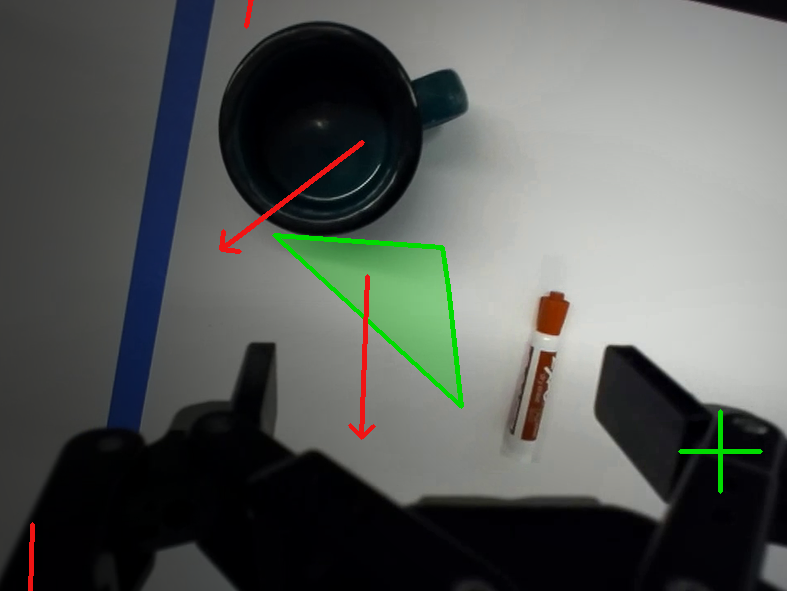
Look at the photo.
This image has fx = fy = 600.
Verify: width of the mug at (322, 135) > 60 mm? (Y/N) Y
